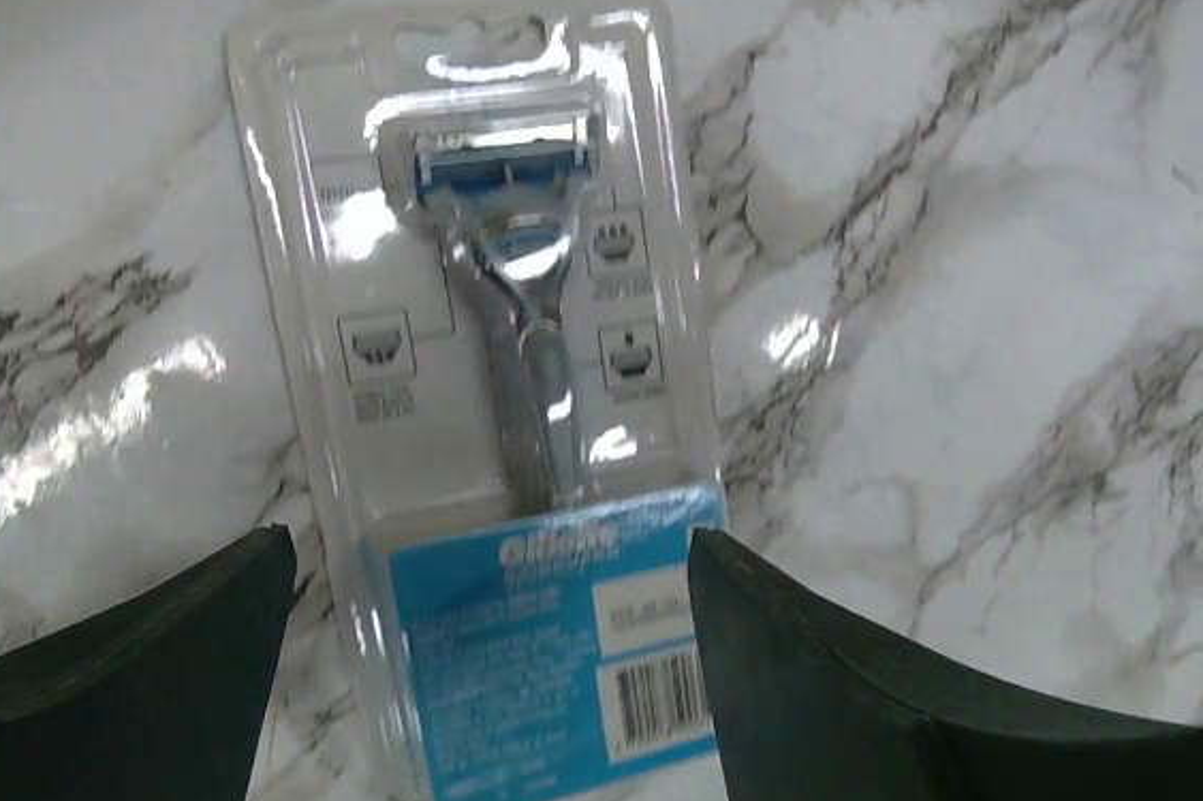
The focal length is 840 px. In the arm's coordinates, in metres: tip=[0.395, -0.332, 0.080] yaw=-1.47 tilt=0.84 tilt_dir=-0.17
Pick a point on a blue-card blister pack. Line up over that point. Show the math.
Blue-card blister pack: pixel (469, 165)
Spot straight below the gripper: (433, 503)
Offset right in the picture ≈ 0.007 m
Offset up in the picture ≈ 0.078 m
Picture right, in the arm's axes = (cos(yaw), sin(yaw)) = (cos(-1.47), sin(-1.47)) = (0.101, -0.995)
Picture up, in the arm's axes = (-sin(yaw), cos(yaw)) = (0.995, 0.101)
Move = offset right * picture right + offset up * picture up = 0.007 * (0.101, -0.995) + 0.078 * (0.995, 0.101) = (0.078, 0.001) m
Target = tip + move = (0.395, -0.332) + (0.078, 0.001) = (0.473, -0.331) m
Length of the move = sqrt(0.078^2 + 0.001^2) = 0.078 m
Lined up before moving (within 0.02 m)? 0.078 >= 0.02, so no
